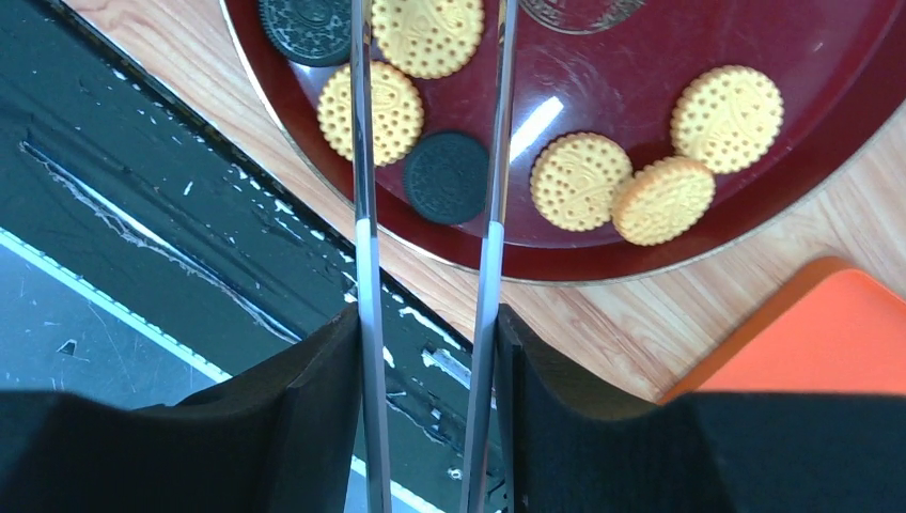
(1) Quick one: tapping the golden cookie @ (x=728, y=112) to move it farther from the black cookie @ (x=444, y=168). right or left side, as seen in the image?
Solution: left
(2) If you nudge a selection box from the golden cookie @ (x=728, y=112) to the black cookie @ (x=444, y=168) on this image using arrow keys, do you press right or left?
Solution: left
